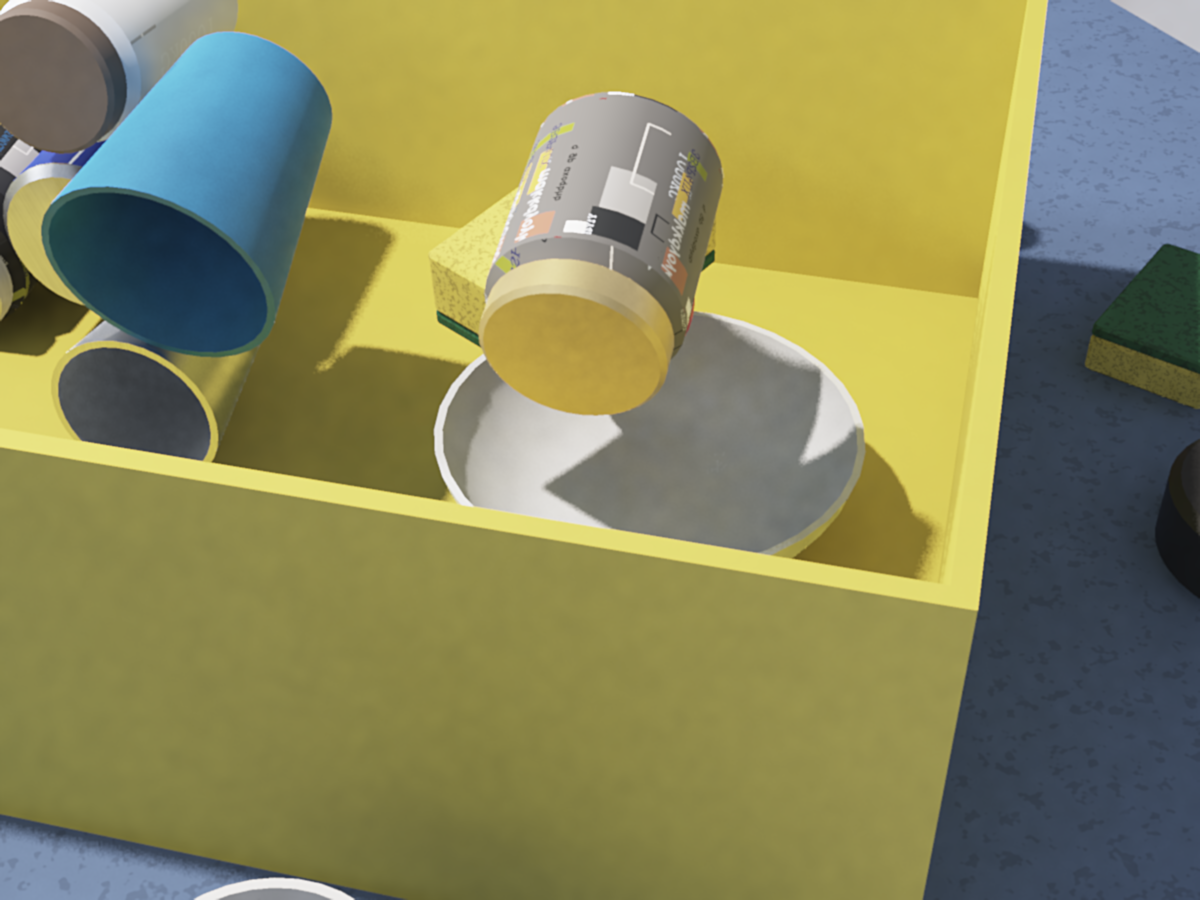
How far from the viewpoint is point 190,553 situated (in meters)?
0.494

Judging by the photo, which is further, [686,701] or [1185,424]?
[1185,424]

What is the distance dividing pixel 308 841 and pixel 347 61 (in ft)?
1.371

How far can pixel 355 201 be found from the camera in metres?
0.892

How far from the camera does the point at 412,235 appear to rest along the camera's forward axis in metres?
0.881

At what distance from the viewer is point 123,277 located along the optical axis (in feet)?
2.261

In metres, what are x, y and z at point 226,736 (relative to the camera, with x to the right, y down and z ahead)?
(-0.116, 0.089, 0.543)

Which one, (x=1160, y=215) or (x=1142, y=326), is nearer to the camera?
(x=1142, y=326)

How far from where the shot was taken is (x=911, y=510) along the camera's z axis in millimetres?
719

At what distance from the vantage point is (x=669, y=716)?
48.8cm

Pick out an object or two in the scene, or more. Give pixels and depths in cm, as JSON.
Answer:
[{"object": "cup", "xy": [208, 165], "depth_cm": 63.2}]

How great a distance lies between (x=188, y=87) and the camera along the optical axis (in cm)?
65.9

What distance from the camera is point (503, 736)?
510 mm

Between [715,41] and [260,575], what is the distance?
39.7cm

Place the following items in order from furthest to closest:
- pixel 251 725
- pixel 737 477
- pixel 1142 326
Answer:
pixel 1142 326, pixel 737 477, pixel 251 725

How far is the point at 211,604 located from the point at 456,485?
171 mm

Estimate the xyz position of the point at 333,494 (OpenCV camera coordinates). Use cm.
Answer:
(-7.1, 1.2, 47.0)

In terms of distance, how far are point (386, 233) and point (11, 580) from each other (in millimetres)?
397
